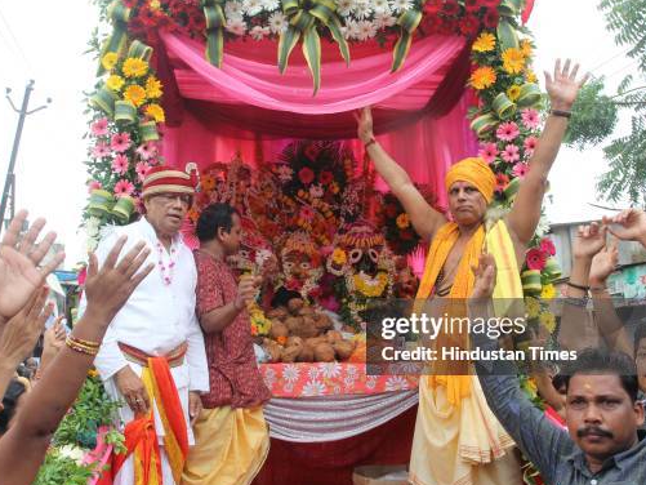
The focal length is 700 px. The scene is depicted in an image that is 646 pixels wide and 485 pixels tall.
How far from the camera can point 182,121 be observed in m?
5.27

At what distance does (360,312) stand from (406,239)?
71cm

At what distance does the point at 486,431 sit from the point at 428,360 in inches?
20.8

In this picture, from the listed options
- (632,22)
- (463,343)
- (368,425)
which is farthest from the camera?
(632,22)

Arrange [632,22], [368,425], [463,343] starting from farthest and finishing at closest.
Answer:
[632,22]
[368,425]
[463,343]

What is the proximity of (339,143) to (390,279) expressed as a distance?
128cm

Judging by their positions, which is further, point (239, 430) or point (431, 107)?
point (431, 107)

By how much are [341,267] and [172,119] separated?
5.69ft

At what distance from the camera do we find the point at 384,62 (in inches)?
178

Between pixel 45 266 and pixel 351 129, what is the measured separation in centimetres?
433

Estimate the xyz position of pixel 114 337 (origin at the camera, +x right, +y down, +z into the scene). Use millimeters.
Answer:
(-1060, 481, 3517)

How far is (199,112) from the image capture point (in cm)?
546

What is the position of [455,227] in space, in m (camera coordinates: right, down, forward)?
(0.77, -0.09, 4.13)

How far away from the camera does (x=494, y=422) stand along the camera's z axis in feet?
11.8

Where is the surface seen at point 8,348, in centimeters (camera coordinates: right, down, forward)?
(-96, 32, 210)

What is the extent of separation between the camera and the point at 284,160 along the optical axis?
5.87 m

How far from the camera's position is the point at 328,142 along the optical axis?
5948 millimetres

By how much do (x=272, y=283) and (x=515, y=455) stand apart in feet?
7.94

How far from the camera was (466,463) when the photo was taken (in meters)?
3.59

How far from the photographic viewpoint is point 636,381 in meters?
2.11

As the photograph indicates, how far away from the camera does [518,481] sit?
3.72 meters

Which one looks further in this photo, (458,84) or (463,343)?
(458,84)

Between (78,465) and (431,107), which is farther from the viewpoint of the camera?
(431,107)
